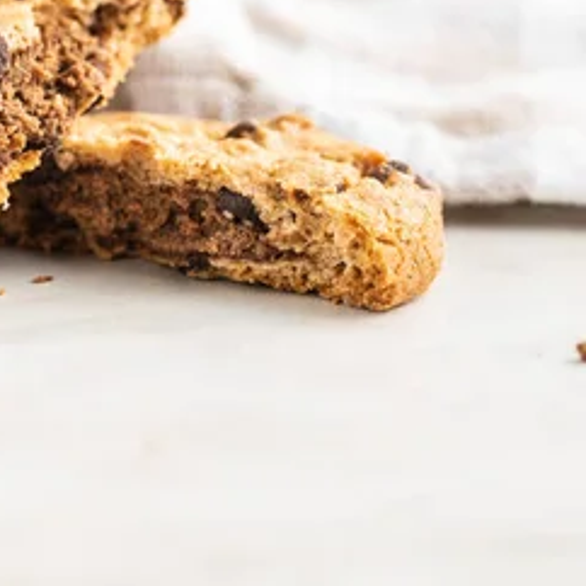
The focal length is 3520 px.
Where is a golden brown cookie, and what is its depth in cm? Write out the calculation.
Position in the image: (236, 207)
Edges: (23, 182), (439, 231)
Apparent size = √((439 − 23)² + (231 − 182)²) = 419 px
Real size ≈ 5.8 cm
Distance = focal length × real size ÷ apparent size = 3520 × 5.8 ÷ 419 = 48.7 cm
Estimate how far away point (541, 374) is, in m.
0.465
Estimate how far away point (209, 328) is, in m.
0.476
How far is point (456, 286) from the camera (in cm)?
49.0
